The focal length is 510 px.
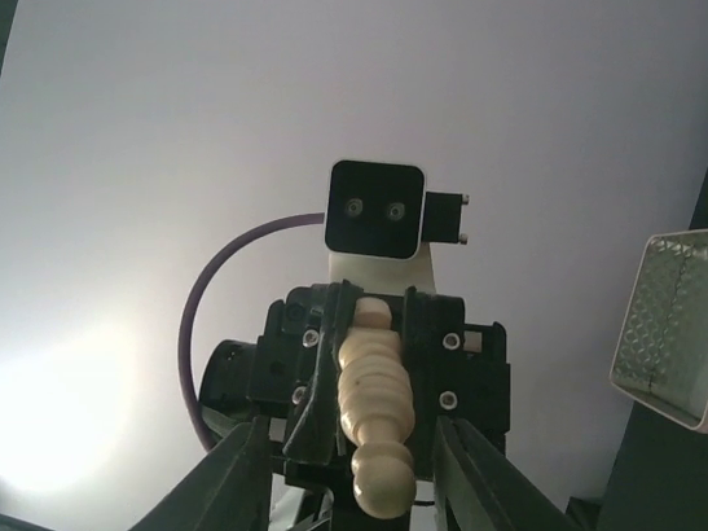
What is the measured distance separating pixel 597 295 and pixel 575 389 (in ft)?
0.422

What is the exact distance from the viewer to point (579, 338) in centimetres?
68.0

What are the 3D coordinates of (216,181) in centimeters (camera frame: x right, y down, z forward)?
(-20.1, -12.2, 73.6)

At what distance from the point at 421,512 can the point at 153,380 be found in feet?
1.461

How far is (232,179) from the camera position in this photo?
732 mm

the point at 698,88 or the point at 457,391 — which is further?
the point at 698,88

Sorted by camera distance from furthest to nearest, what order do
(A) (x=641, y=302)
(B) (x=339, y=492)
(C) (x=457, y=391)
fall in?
(A) (x=641, y=302)
(B) (x=339, y=492)
(C) (x=457, y=391)

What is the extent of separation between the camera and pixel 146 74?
74.3cm

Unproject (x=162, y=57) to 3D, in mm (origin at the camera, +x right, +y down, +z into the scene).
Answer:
(-283, -307, 737)

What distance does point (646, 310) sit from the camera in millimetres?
572

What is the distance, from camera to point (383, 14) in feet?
2.240

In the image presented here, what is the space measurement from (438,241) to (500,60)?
0.542 m

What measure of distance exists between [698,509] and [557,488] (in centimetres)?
25.7

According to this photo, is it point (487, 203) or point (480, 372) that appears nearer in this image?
point (480, 372)

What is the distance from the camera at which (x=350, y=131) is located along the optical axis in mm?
698

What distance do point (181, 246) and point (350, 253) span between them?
23.20 inches

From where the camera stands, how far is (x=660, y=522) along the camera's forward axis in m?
0.502

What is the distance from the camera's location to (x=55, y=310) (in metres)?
0.796

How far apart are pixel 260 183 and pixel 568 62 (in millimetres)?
441

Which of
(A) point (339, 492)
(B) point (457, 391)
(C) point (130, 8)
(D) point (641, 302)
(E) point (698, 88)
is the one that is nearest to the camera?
(B) point (457, 391)

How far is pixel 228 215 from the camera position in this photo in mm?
737

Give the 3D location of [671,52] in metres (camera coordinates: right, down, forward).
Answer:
(0.400, -0.269, 0.648)

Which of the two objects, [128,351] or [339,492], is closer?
[339,492]
